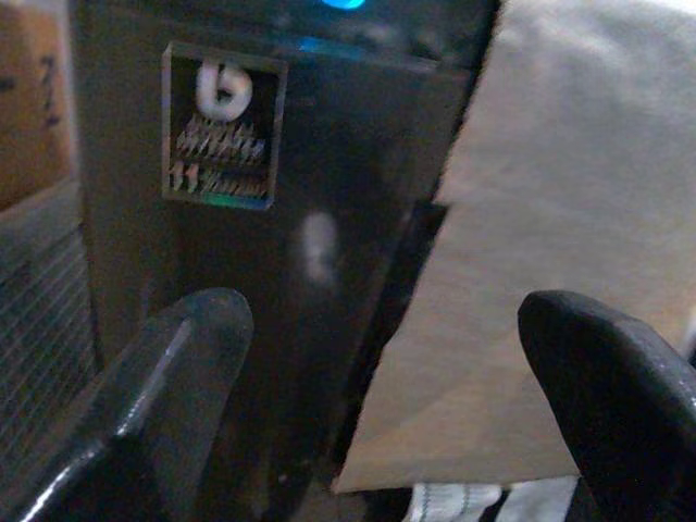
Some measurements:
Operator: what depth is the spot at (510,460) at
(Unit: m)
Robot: About 0.393 m.
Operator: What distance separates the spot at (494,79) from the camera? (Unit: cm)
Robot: About 23.1 cm.
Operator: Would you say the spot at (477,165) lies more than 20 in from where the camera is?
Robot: Nope.
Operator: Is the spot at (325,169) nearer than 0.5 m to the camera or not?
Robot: Yep.
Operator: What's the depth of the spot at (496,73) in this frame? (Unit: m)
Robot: About 0.229 m.
